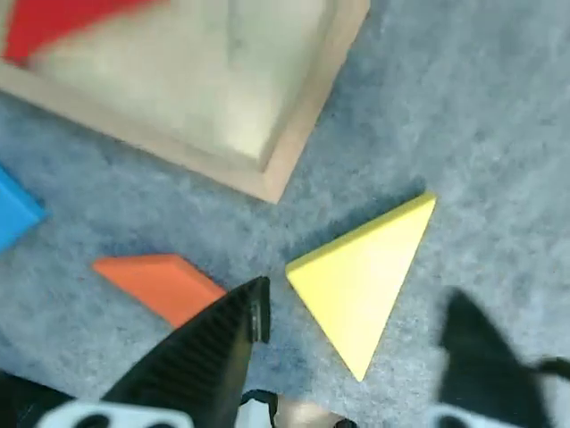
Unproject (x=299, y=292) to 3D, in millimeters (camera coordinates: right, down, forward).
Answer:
(6, 33, 171)

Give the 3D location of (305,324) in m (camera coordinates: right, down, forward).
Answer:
(0.010, 0.052, 0.188)

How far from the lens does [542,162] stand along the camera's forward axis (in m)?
0.16

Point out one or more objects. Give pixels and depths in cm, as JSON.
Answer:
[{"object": "yellow triangle", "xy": [366, 272], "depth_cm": 16.6}, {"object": "orange parallelogram", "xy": [160, 283], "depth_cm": 17.2}]

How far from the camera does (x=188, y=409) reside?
0.08m

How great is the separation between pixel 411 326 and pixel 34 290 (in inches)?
6.82

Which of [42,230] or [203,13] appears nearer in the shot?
[203,13]

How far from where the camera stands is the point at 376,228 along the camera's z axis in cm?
16.1

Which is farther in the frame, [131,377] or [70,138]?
[70,138]

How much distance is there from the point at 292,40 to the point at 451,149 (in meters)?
0.07

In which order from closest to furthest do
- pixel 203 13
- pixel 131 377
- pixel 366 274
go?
pixel 131 377 → pixel 203 13 → pixel 366 274

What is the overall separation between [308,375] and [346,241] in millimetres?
77

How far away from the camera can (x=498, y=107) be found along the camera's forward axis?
0.15m

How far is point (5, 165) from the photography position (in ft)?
0.55

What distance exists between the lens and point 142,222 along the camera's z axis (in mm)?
173

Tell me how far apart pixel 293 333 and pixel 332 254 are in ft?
0.16

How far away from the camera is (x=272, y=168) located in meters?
0.15

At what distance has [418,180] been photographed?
6.37 inches
